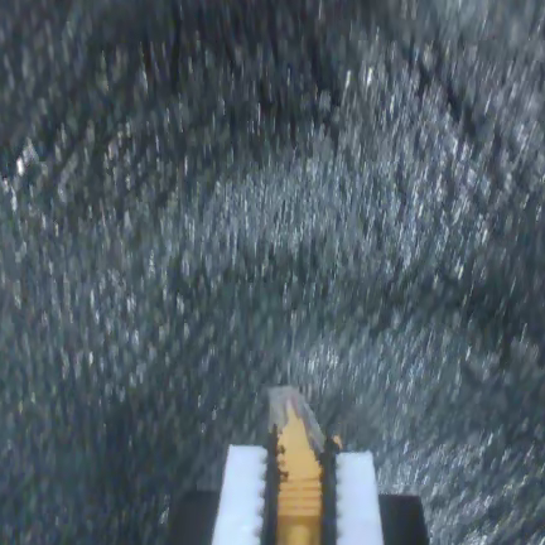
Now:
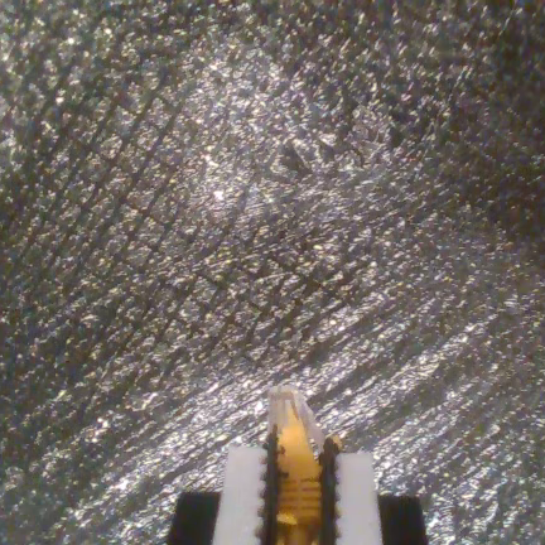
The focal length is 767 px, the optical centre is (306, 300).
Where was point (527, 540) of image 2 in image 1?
out of view
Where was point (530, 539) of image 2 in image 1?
out of view
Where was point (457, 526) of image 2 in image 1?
out of view
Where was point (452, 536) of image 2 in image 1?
out of view
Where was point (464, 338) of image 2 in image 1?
out of view
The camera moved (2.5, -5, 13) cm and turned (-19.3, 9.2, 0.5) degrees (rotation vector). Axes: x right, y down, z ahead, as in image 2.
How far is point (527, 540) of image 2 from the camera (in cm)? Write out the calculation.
In image 1: out of view, so can't triangulate
Depth by eye ~ 31.9 cm
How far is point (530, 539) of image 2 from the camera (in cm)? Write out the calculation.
In image 1: out of view, so can't triangulate
Depth by eye ~ 31.9 cm
